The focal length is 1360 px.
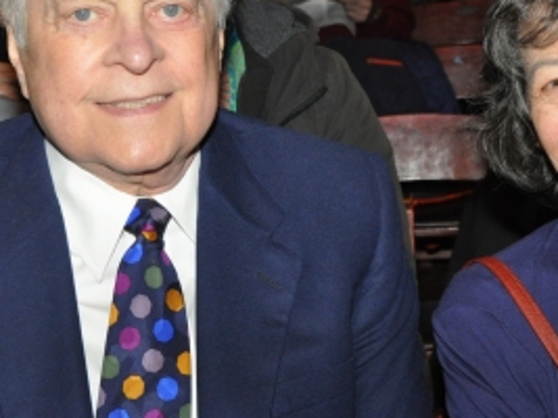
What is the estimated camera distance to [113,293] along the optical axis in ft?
6.19

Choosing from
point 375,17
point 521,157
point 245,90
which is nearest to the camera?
point 521,157

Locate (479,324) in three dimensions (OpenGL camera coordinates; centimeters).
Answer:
(30, -17, -200)

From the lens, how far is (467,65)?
449 centimetres

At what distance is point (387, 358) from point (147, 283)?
0.36m

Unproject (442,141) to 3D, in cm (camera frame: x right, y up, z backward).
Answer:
(44, 18, -363)

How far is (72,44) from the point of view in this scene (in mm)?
1787

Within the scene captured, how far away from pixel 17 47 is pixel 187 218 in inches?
13.3

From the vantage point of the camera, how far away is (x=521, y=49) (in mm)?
2047

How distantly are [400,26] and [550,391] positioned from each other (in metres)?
3.42

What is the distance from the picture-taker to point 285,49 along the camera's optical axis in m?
2.99

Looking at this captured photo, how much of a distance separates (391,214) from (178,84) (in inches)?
15.0

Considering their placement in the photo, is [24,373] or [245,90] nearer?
[24,373]

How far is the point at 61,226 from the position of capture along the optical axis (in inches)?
74.9

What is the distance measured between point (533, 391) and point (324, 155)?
464 mm

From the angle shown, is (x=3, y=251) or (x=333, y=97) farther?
(x=333, y=97)

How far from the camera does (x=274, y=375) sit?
187cm

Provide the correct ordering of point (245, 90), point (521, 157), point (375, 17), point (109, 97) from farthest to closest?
point (375, 17), point (245, 90), point (521, 157), point (109, 97)

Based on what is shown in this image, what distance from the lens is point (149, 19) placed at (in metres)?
1.80

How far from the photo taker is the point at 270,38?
299 cm

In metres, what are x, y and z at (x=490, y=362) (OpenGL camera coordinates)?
(0.31, -0.23, -1.99)

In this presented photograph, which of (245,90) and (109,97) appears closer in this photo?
(109,97)

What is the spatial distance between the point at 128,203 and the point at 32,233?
0.14 m
